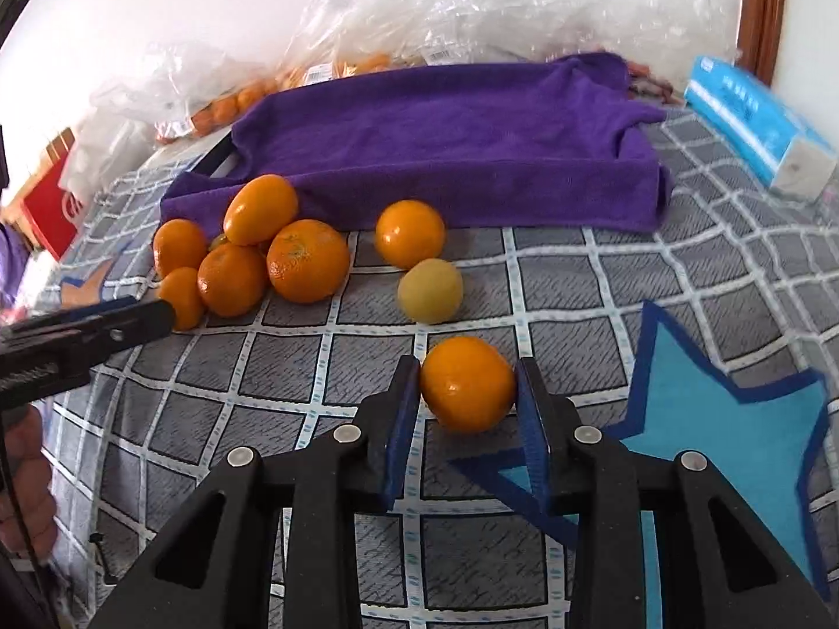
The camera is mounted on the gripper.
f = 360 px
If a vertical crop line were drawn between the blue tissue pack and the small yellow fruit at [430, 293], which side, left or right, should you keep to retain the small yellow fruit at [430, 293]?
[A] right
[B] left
B
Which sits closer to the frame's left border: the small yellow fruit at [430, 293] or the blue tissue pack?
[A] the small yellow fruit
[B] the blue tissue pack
A
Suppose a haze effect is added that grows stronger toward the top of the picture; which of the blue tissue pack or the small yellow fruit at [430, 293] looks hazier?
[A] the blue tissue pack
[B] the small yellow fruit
A
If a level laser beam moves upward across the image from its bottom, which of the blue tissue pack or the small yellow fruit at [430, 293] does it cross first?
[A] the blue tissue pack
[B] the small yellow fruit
B
